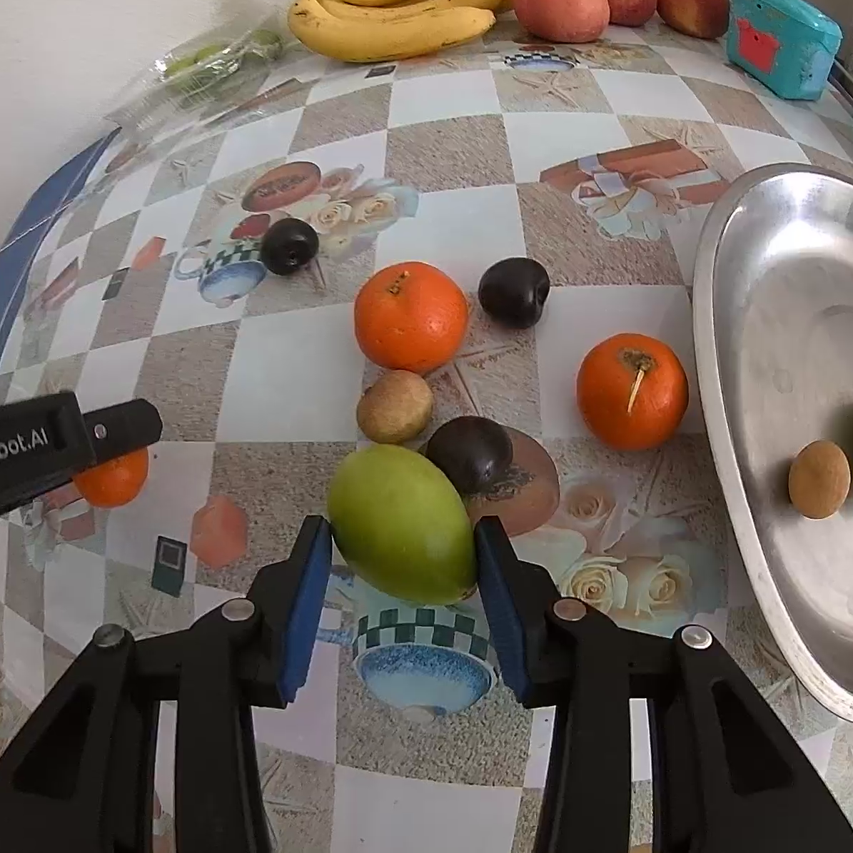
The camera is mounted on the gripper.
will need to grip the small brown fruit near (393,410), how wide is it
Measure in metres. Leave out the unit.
0.026
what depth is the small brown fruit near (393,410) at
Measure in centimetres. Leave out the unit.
13.8
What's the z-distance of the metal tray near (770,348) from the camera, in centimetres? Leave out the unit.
12.3
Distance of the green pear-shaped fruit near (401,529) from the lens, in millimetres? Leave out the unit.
102
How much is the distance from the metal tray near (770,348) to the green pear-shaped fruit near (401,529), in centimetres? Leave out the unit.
15.4
